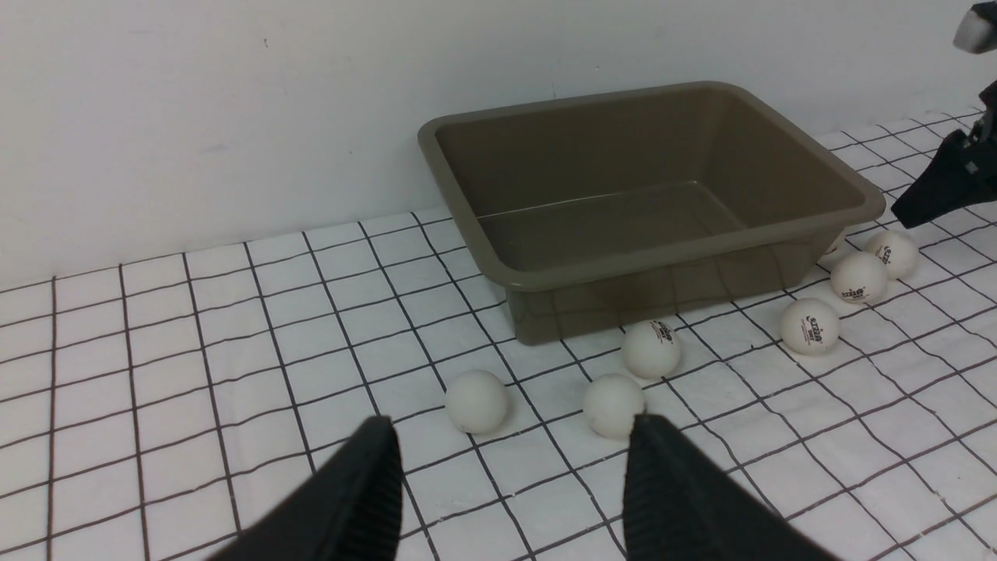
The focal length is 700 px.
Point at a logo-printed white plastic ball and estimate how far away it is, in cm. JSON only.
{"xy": [860, 277], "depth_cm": 54.1}
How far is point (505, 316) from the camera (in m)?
0.54
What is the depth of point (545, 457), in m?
0.44
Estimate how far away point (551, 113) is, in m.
0.60
